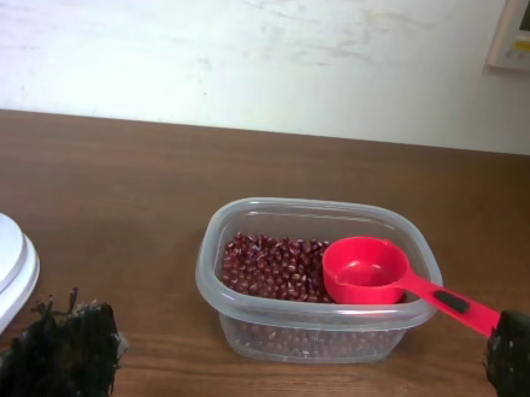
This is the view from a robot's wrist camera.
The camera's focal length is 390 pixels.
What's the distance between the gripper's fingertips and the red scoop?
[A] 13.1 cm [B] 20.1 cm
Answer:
B
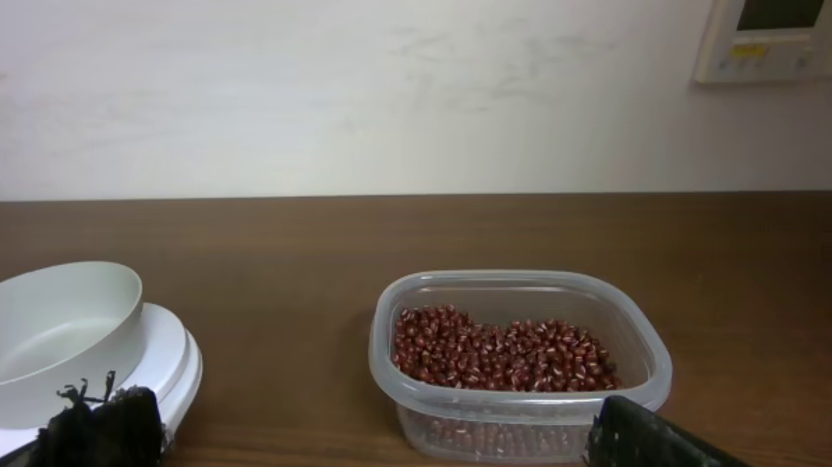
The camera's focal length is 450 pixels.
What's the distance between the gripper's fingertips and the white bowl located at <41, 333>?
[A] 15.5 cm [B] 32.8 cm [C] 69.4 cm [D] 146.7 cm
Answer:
B
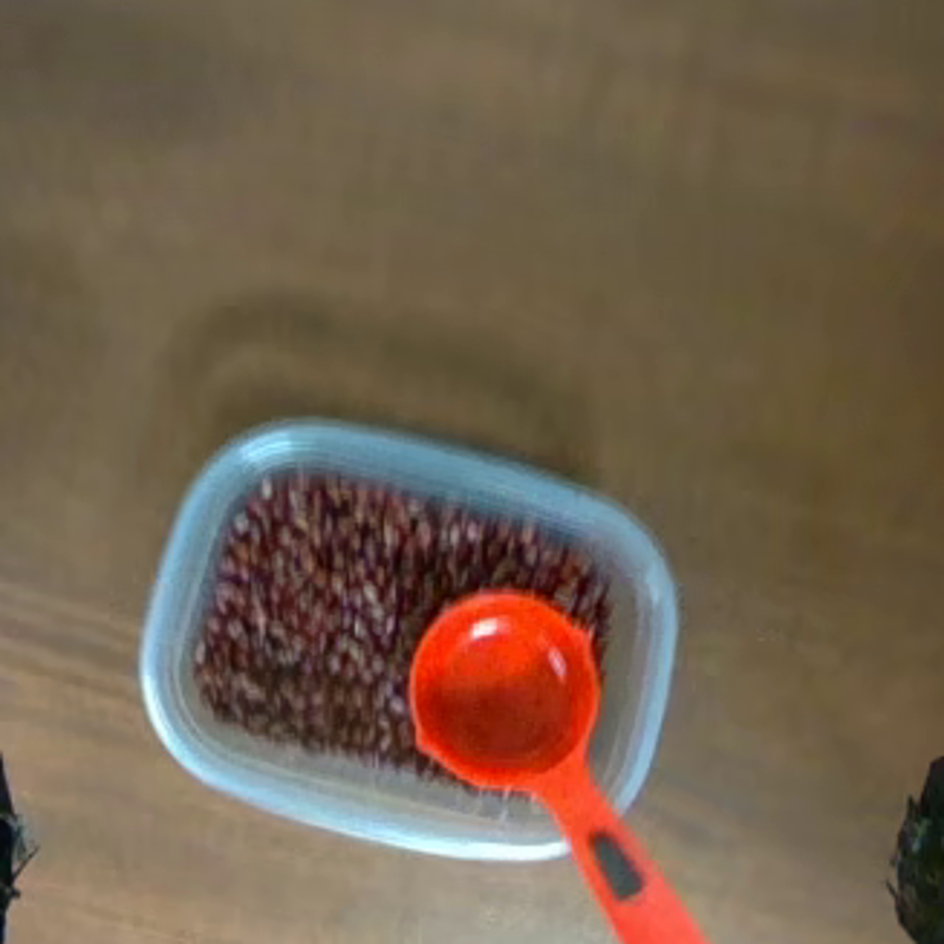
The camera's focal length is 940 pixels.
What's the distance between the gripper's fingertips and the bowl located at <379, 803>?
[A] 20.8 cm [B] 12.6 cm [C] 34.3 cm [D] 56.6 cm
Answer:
A
